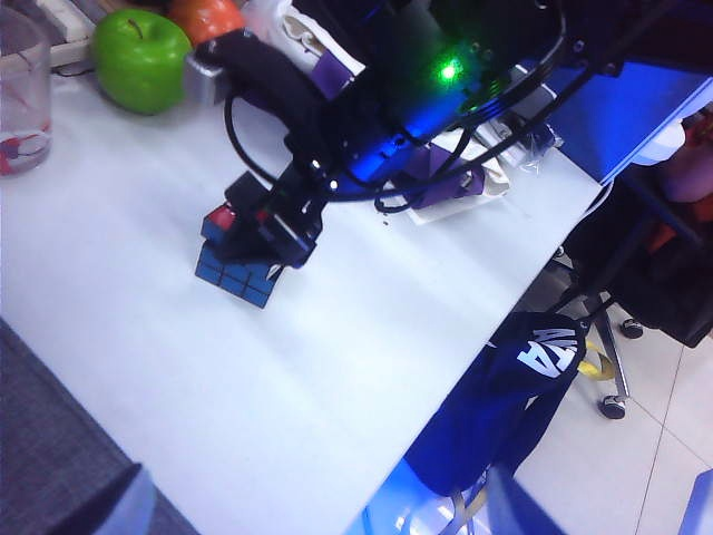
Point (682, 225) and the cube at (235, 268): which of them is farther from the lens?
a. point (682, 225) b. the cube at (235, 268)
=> a
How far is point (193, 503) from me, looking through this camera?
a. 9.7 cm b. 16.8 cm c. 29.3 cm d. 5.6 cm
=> c
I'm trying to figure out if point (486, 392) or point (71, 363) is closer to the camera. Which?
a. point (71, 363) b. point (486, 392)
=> a
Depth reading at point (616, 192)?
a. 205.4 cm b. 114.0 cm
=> b
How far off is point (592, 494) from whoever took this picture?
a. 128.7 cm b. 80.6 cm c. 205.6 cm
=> a
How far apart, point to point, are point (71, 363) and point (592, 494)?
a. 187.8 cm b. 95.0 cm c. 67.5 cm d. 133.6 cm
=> d
